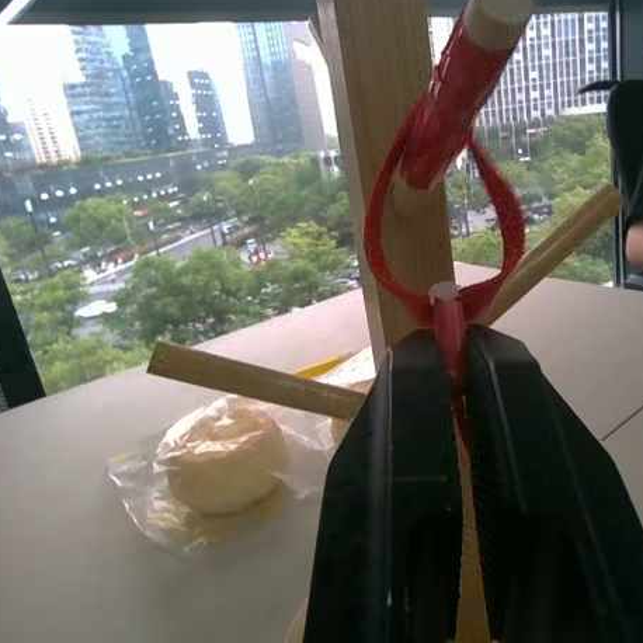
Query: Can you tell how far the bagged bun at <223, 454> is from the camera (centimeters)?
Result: 31.3cm.
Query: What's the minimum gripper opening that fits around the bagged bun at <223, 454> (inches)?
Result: 2.7in.
